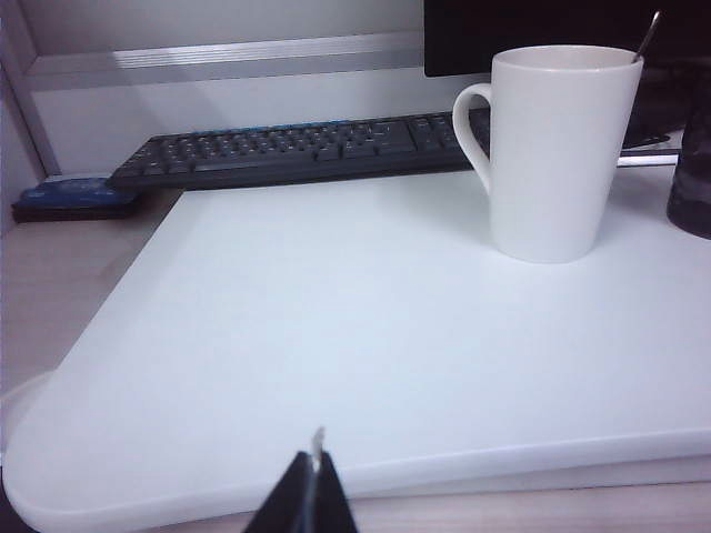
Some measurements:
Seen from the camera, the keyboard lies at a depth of 50 cm.
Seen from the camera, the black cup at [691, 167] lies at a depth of 35 cm.
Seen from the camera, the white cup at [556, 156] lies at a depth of 30 cm.
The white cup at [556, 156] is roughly 12 cm across.
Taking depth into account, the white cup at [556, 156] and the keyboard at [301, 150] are 27 cm apart.
